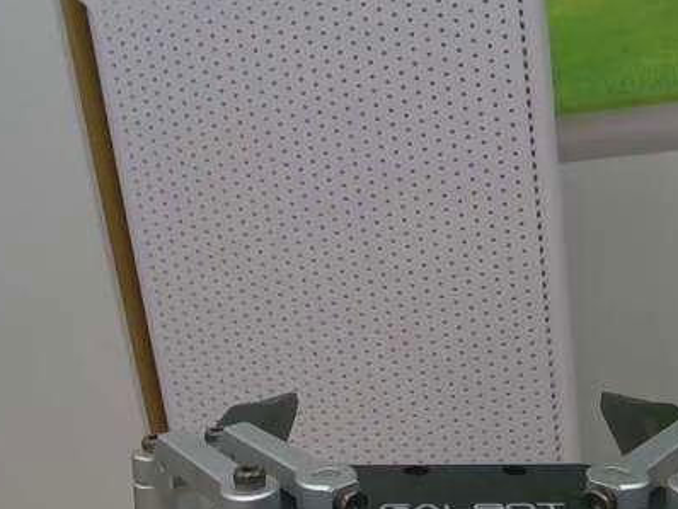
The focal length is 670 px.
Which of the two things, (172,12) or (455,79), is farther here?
(172,12)

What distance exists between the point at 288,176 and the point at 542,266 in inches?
12.48

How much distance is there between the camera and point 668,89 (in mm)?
1101

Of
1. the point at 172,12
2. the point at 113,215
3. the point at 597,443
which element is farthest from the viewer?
the point at 597,443

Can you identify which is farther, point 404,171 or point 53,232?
point 53,232

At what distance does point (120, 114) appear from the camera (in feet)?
2.832

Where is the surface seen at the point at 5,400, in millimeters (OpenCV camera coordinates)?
(-462, 205, 995)

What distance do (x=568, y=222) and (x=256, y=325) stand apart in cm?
62.2

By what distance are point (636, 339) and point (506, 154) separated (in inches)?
26.05

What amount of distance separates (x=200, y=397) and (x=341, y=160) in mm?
375

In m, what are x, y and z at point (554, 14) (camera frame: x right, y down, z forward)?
(0.368, -0.412, 1.116)

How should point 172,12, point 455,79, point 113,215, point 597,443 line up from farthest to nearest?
1. point 597,443
2. point 113,215
3. point 172,12
4. point 455,79

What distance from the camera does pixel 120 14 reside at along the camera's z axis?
83.4 cm

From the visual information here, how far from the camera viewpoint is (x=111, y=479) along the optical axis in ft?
3.201

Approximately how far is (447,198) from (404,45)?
0.177m

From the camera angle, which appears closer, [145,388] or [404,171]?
[404,171]

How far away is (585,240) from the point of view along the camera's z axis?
1199mm

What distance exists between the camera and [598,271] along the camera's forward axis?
1.204 meters

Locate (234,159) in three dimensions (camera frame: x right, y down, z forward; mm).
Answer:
(-125, -115, 832)

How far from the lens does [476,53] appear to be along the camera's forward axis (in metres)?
0.722

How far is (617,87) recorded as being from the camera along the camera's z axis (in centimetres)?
112.5

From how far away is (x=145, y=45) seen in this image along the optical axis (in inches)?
32.81

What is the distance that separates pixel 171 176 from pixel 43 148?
0.170 meters
